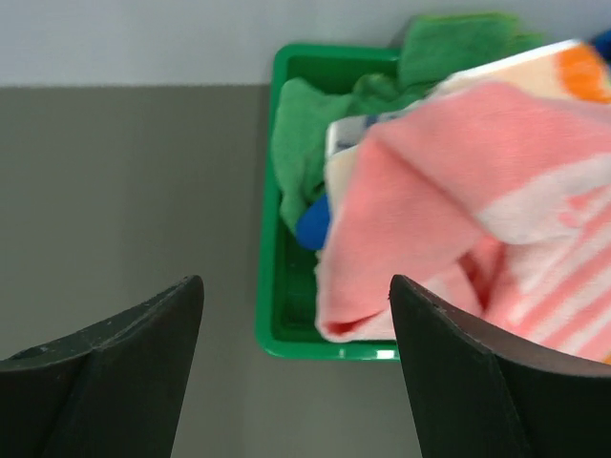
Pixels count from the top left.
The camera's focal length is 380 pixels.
Prompt: Along the gripper's pointing direction, how far is the fingertip plane from the pink striped towel @ column 458, row 181?
Response: 6.2 cm

Prompt: Is the pink striped towel @ column 458, row 181 within 5 cm of the gripper's line of approach? Reply YES or NO.
Response: NO

